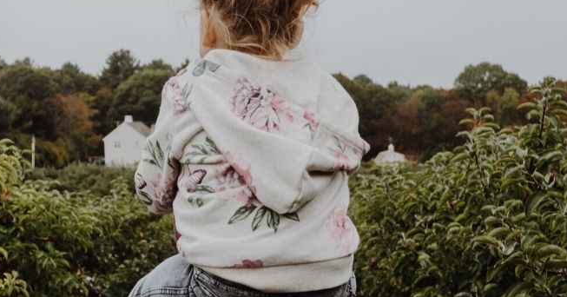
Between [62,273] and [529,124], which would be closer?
[529,124]

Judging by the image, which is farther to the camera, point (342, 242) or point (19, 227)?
point (19, 227)

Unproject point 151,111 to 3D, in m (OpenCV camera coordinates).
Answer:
(-13.23, -3.68, 59.56)

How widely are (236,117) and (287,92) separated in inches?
5.4

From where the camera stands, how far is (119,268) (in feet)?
14.1

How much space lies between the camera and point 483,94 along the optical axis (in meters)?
55.1

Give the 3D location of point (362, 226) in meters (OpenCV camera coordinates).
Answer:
(0.54, 0.54, 4.17)

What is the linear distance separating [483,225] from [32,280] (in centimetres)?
256

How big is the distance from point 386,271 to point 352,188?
12.6 feet

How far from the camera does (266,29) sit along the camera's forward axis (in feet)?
3.95

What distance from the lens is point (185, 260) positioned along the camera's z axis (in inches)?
45.9

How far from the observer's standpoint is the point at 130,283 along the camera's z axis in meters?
4.29

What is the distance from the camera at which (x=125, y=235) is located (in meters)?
4.87

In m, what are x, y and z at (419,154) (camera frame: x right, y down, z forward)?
(10.31, 0.45, 46.64)

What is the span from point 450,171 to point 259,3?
2.37 m

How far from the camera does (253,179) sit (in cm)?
103

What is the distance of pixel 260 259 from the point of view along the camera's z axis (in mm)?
1020

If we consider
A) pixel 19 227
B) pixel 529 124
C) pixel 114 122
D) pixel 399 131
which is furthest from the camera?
pixel 114 122

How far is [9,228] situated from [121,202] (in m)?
1.82

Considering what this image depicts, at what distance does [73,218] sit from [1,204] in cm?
48

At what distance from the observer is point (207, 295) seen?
105 cm

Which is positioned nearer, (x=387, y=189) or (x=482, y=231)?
(x=482, y=231)

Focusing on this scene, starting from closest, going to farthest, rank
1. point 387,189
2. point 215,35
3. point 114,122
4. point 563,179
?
point 215,35
point 563,179
point 387,189
point 114,122
